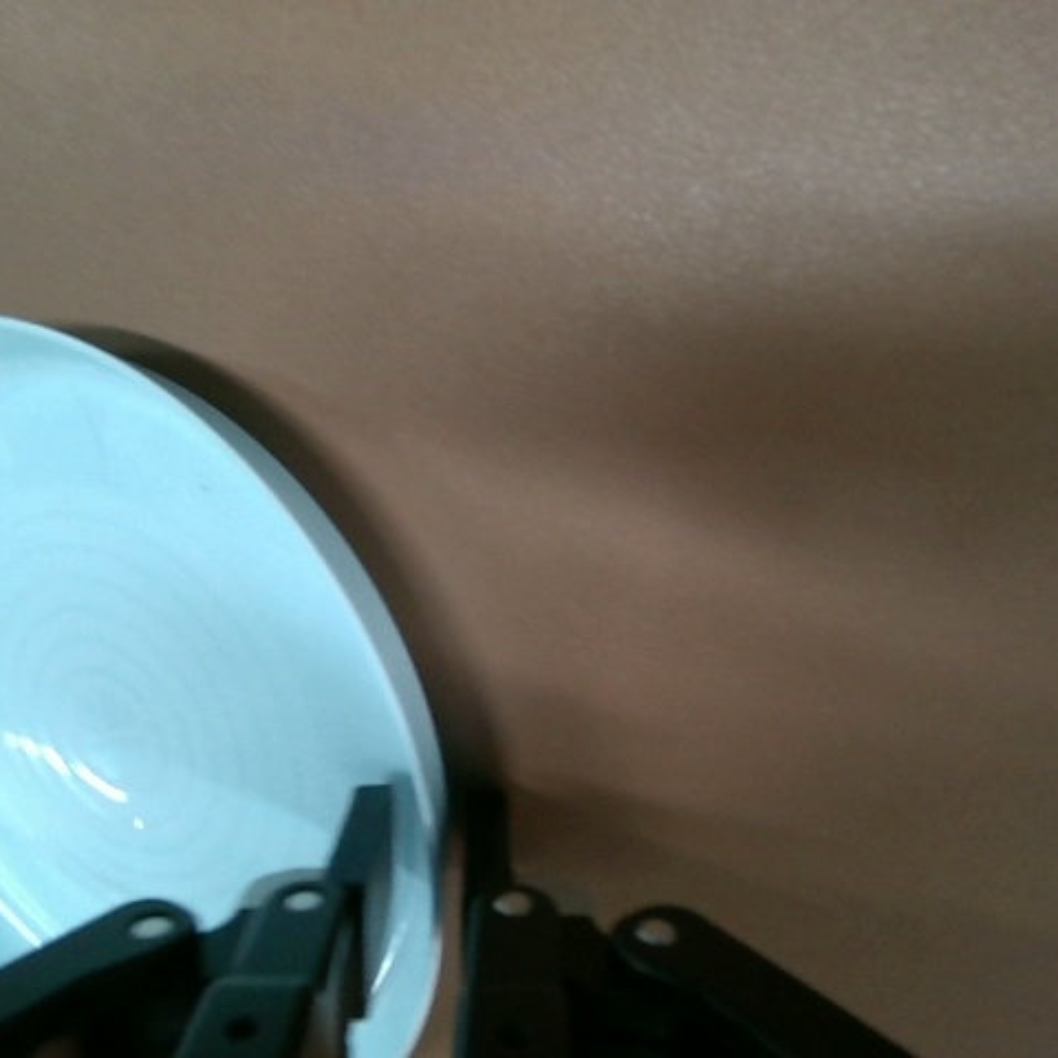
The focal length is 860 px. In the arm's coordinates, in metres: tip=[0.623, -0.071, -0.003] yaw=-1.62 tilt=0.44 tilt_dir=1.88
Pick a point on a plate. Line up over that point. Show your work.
Plate: at (95, 671)
Going straight down, the gripper lands at: (434, 842)
Offset right in the image ≈ -0.074 m
Offset up in the image ≈ 0.027 m
Image right, in the arm's axes = (cos(yaw), sin(yaw)) = (cos(-1.62), sin(-1.62)) = (-0.049, -0.999)
Image up, in the arm's axes = (-sin(yaw), cos(yaw)) = (0.999, -0.049)
Move = offset right · image right + offset up · image up = -0.074 · (-0.049, -0.999) + 0.027 · (0.999, -0.049) = (0.031, 0.073) m
Target = tip + move = (0.623, -0.071) + (0.031, 0.073) = (0.654, 0.002) m
Length of the move = √(0.031² + 0.073²) = 0.079 m
Already lined up (within 0.02 m)? 0.079 ≥ 0.02, so no
